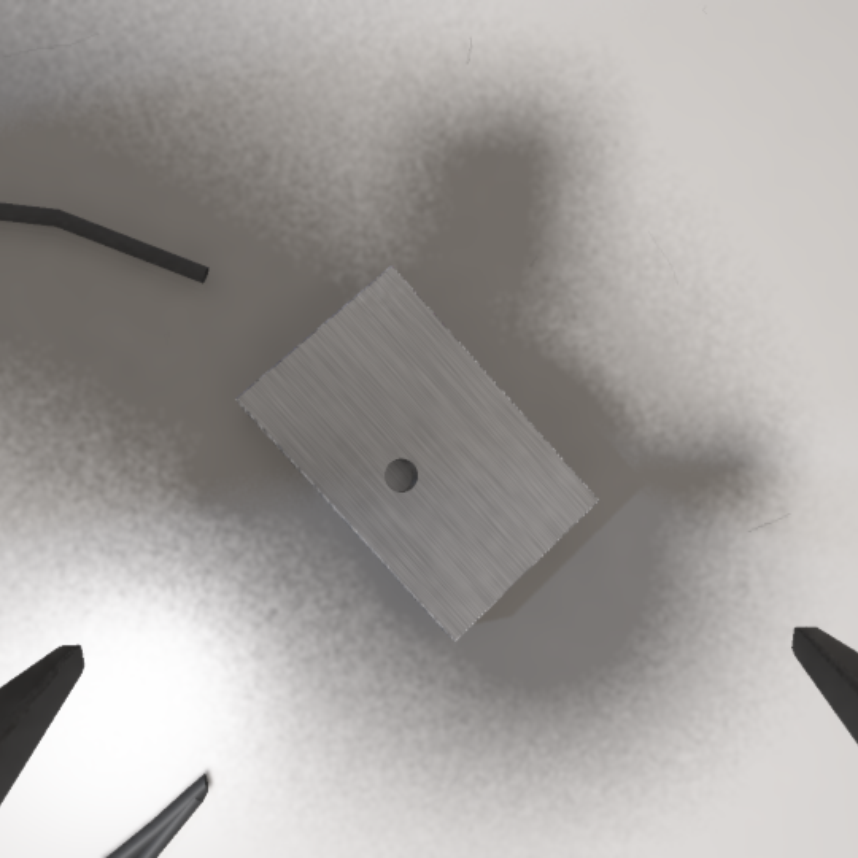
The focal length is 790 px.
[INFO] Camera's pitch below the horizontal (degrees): 79
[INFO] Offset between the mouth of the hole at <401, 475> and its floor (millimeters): 10
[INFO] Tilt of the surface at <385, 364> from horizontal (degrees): 0
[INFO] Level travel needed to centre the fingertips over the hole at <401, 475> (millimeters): 26
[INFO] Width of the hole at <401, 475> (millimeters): 9
